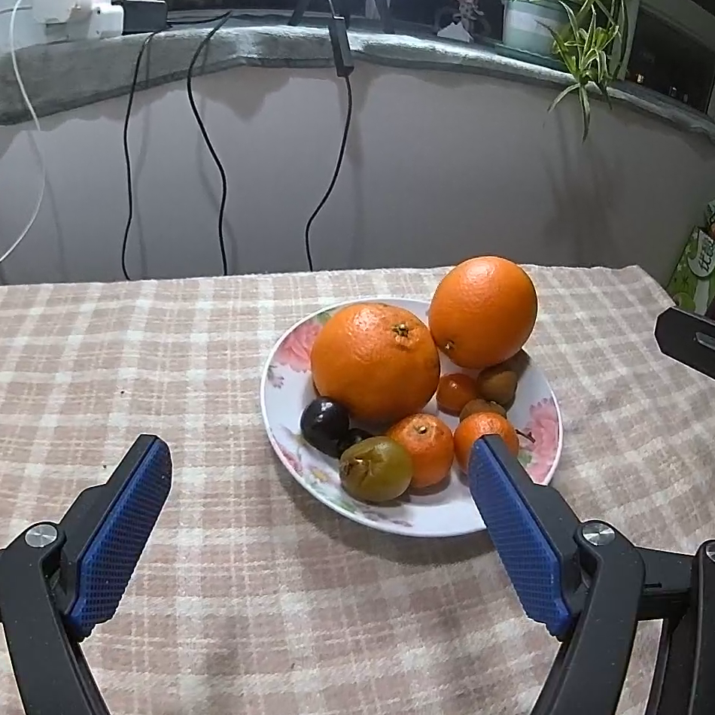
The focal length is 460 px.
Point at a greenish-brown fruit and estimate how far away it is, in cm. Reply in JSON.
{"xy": [375, 468], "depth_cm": 20.0}
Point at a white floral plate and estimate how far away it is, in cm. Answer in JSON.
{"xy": [543, 419], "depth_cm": 24.7}
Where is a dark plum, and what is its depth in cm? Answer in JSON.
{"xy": [324, 425], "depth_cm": 23.1}
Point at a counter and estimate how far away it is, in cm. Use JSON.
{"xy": [27, 388], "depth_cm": 26.8}
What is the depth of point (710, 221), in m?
0.628
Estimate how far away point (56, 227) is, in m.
0.510
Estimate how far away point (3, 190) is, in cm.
46.2
